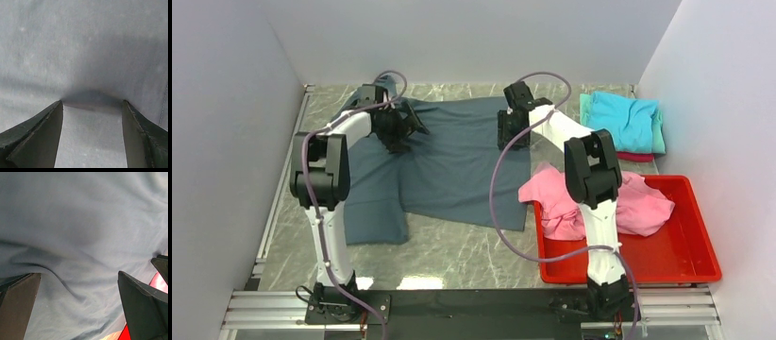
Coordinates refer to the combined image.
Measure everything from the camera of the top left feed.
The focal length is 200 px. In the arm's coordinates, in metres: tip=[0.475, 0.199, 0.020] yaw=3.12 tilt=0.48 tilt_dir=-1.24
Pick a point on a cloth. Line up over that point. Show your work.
Cloth: at (84, 20)
Going straight down, the gripper lands at: (92, 103)
Error right in the picture ≈ -0.004 m
Error up in the picture ≈ 0.061 m
Picture right, in the arm's axes = (cos(yaw), sin(yaw)) = (cos(3.12), sin(3.12)) = (-1.000, 0.022)
Picture up, in the arm's axes = (-sin(yaw), cos(yaw)) = (-0.022, -1.000)
Move = error right × picture right + error up × picture up = -0.004 × (-1.000, 0.022) + 0.061 × (-0.022, -1.000) = (0.003, -0.061) m
Goal = tip + move = (0.475, 0.199) + (0.003, -0.061) = (0.478, 0.138) m
Distance to move = √(0.003² + (-0.061)²) = 0.061 m
Lined up already (within 0.02 m)? 0.061 ≥ 0.02, so no
